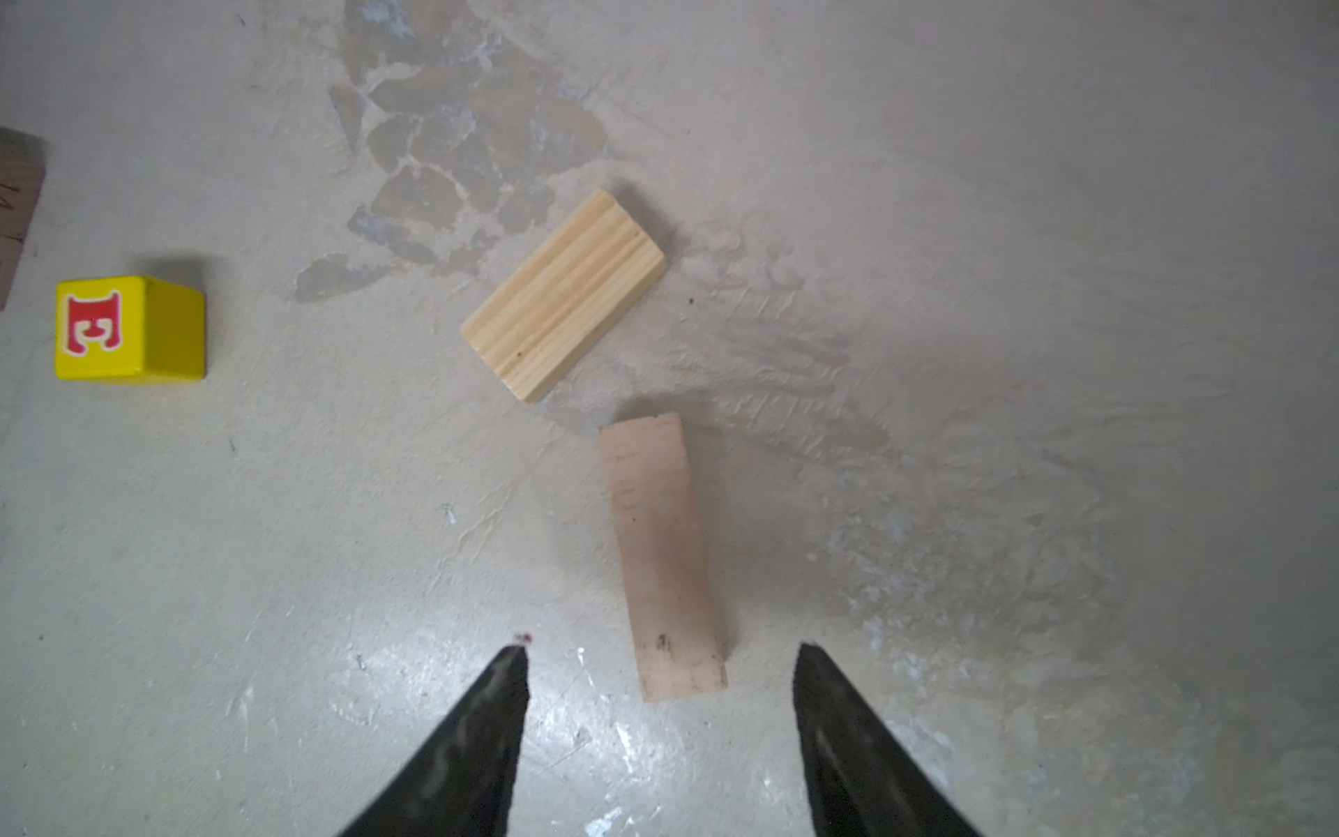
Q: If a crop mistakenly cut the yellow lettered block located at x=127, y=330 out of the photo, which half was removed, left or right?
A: left
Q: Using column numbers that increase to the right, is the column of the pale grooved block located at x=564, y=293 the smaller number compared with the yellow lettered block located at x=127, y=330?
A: no
